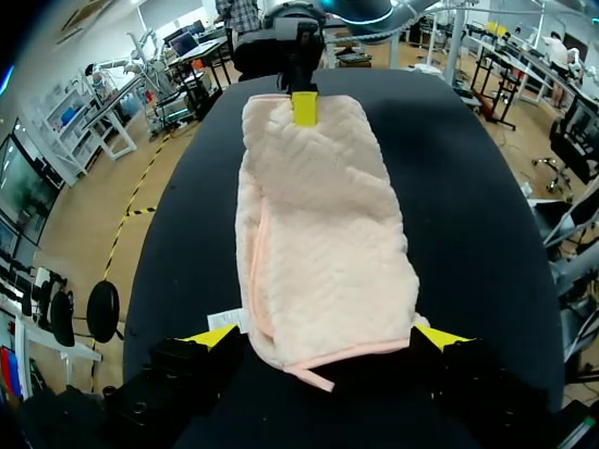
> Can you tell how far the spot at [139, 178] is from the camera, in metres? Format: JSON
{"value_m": 1.671}
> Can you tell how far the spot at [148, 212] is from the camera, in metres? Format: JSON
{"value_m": 1.414}
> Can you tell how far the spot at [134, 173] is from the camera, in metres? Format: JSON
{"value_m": 1.749}
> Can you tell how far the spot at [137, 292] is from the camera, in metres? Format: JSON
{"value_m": 0.285}
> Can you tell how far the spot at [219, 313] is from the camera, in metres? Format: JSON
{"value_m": 0.236}
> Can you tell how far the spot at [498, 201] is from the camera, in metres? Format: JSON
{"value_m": 0.267}
